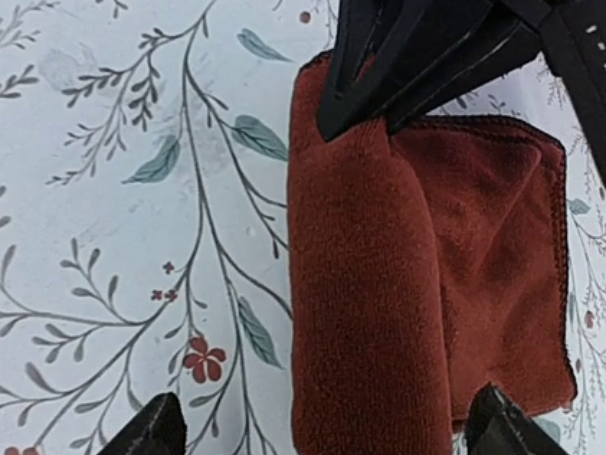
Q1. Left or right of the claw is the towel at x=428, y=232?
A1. right

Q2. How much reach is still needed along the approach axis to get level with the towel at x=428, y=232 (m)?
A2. 0.068 metres

